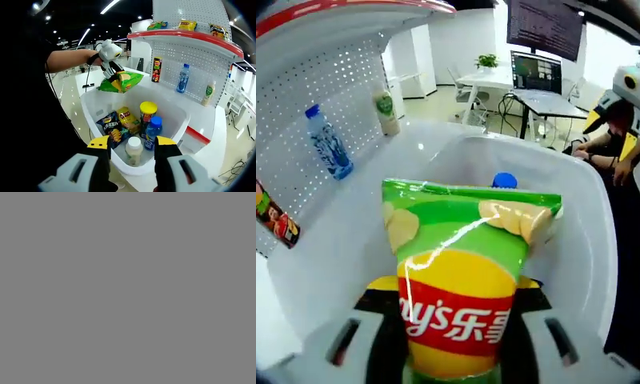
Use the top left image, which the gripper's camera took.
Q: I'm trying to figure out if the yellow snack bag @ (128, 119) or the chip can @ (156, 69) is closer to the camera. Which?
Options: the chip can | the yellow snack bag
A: the yellow snack bag
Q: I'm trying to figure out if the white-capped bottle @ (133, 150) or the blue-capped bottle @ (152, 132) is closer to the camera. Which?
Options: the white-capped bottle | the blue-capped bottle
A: the white-capped bottle
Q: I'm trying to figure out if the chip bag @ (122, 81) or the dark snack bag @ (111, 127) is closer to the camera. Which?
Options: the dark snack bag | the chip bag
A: the chip bag
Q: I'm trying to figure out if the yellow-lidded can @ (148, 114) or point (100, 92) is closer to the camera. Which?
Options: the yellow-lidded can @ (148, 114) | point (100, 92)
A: the yellow-lidded can @ (148, 114)
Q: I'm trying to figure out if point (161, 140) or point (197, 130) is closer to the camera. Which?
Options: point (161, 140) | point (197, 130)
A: point (161, 140)
